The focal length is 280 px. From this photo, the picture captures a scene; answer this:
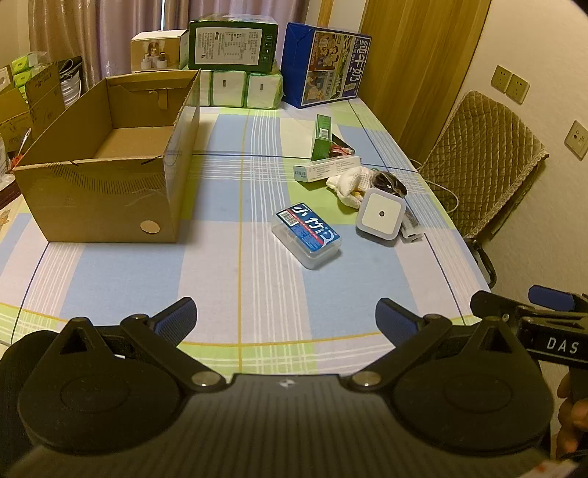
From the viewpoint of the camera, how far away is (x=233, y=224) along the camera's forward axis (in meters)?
0.373

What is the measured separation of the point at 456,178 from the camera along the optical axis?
0.867 m

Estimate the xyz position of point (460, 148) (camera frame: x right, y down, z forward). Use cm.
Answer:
(64.8, -31.3, 83.6)

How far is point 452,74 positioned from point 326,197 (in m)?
0.899

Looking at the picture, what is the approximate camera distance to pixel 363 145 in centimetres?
59.5

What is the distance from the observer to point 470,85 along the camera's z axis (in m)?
0.795

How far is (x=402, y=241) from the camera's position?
402 mm

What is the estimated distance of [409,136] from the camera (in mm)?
1021

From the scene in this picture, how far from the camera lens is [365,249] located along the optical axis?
0.378 meters

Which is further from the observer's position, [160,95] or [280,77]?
[280,77]

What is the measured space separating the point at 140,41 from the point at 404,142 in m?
1.034

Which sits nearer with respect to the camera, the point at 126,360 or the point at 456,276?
the point at 126,360

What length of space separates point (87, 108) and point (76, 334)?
49.1cm

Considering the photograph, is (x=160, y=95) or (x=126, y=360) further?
(x=160, y=95)

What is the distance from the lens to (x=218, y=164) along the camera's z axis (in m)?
0.465

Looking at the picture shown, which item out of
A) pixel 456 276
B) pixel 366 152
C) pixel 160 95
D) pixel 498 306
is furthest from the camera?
pixel 366 152

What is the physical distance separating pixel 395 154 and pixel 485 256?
1.241ft

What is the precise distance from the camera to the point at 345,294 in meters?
0.321

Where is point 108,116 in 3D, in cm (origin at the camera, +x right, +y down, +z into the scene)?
(-38.5, -25.2, 46.3)

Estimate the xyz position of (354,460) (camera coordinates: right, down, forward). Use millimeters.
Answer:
(12, 41, 35)

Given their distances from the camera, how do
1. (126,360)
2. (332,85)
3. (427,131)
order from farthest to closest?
(427,131) → (332,85) → (126,360)

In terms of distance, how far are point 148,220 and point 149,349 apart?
10.23 inches

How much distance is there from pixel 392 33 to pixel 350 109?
34.4cm
